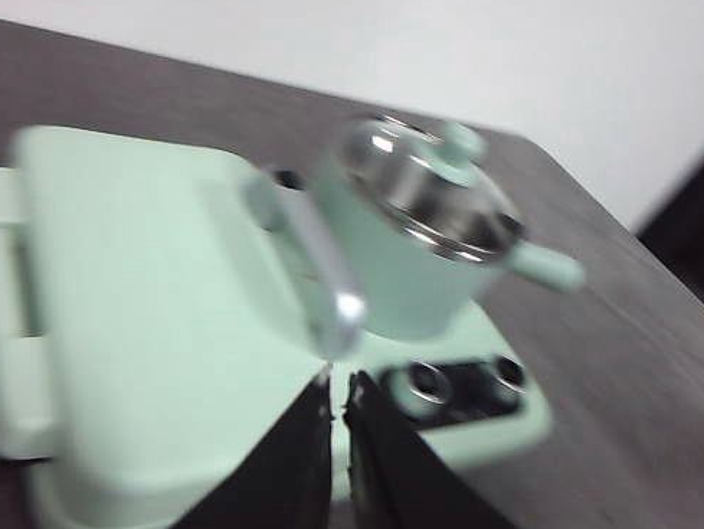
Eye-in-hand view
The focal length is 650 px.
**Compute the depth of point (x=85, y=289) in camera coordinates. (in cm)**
Approximately 32.2 cm.

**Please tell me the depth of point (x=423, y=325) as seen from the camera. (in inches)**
Looks like 18.0 in.

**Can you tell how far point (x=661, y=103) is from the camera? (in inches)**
Point (x=661, y=103) sits about 50.6 in away.

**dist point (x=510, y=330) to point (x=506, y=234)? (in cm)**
Just about 21.7 cm.

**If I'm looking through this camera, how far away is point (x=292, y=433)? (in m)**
That's 0.097 m.

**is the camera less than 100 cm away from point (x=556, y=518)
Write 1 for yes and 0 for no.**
1

